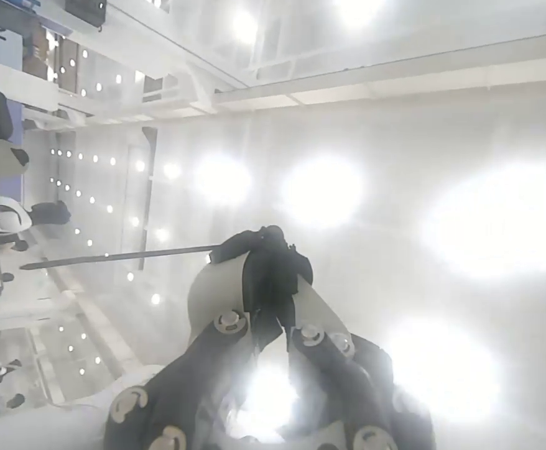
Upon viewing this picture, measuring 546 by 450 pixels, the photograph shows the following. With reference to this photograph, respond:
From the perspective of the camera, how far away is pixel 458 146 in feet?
11.07

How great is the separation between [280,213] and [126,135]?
168.71 inches

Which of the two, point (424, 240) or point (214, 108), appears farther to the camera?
point (214, 108)

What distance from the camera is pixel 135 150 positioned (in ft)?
21.61

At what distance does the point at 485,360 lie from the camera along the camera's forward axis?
2.92 m

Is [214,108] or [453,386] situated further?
[214,108]

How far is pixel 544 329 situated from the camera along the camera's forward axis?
269.4 cm

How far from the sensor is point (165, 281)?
19.956ft

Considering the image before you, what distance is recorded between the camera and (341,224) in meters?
4.11

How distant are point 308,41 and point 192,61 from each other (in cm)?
213.1

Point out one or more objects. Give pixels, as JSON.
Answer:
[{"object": "zip tie", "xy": [123, 257]}]

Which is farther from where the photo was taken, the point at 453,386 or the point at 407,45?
the point at 407,45

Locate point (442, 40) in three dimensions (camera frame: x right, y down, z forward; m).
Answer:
(1.967, -2.082, 3.512)

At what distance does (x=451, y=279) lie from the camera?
3.22 meters

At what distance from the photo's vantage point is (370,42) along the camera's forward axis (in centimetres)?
398.3

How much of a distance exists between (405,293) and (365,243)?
0.84 metres

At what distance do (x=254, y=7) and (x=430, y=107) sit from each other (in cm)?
336.8

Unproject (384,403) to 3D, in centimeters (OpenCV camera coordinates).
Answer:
(2.9, 4.6, 6.5)
